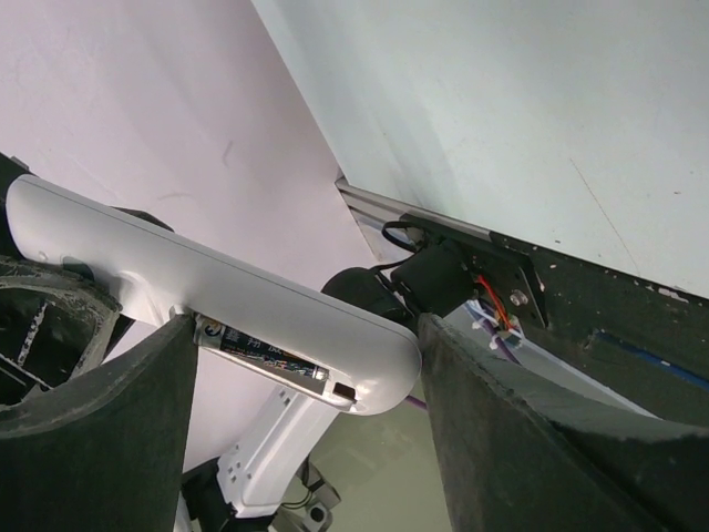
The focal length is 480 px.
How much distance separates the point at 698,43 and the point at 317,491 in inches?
34.98

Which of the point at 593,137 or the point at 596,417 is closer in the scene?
the point at 596,417

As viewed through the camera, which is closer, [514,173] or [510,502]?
[510,502]

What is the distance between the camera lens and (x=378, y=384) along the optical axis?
130 millimetres

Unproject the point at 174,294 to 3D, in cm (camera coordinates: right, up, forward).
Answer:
(-5.2, -0.8, 13.3)

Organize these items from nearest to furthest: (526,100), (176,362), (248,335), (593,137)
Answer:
1. (176,362)
2. (248,335)
3. (593,137)
4. (526,100)

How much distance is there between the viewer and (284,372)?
13.6 cm

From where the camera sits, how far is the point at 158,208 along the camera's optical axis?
0.636 metres

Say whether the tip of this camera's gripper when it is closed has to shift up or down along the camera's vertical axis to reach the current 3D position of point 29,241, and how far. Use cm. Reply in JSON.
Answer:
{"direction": "up", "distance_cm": 2.6}

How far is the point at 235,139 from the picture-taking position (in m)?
0.649

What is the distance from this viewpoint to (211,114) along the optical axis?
629mm

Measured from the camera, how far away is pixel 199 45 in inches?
23.64

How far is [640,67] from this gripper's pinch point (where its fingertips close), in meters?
0.166

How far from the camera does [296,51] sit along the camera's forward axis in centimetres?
52.4

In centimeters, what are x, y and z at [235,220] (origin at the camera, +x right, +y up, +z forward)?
(-17.4, 6.7, 68.0)

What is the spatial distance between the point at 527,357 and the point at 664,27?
0.340 metres

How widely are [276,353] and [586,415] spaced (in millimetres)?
83

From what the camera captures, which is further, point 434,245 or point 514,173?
point 434,245

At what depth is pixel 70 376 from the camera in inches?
7.20

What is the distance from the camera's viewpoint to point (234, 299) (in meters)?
0.131

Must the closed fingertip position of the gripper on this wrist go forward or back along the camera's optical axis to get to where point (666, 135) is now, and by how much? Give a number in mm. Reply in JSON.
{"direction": "forward", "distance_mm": 58}

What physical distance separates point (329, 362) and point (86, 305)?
76 millimetres

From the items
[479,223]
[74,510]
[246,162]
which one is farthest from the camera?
[246,162]

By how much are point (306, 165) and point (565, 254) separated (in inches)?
17.83

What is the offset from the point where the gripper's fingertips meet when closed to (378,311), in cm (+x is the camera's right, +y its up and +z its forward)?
(3.3, -2.1, 25.2)

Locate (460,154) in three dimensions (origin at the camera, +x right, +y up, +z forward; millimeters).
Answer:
(77, 82, 359)

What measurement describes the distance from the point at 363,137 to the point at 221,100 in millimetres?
240
